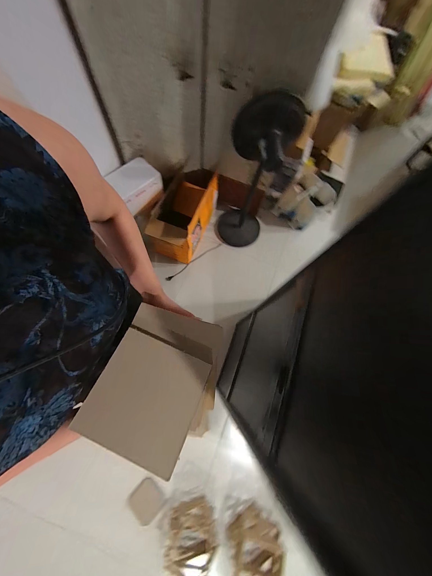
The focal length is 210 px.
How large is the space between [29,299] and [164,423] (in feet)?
1.015

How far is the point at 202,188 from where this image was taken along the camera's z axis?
146.6 centimetres

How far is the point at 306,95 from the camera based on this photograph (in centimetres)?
87.2

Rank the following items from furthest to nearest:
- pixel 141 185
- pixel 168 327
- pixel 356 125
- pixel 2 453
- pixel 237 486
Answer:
pixel 356 125 → pixel 237 486 → pixel 141 185 → pixel 168 327 → pixel 2 453

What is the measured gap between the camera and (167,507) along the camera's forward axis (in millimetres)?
1153

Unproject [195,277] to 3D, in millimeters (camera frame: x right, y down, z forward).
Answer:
(-161, -89, 1623)

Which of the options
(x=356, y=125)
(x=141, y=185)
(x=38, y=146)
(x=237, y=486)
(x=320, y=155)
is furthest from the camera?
(x=356, y=125)

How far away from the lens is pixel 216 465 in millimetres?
1280

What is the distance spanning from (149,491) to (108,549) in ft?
0.940

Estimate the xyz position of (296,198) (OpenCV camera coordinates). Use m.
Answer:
(0.583, -0.655, 1.515)

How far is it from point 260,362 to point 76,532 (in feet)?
4.243

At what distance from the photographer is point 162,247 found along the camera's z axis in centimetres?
134.7

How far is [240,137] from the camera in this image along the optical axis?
3.770 ft

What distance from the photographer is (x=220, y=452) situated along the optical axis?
51.83 inches

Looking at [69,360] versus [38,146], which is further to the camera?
[69,360]

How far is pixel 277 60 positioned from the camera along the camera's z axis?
809 millimetres

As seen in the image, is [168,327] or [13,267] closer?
[13,267]

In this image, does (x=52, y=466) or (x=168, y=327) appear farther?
(x=52, y=466)

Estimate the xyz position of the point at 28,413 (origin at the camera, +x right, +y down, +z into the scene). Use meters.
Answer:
(-0.202, 0.133, 0.231)

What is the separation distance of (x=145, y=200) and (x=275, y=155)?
2.424 feet

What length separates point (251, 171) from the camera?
136.5cm

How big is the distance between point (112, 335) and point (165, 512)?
1.385 meters

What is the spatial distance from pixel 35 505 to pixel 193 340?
1.448m
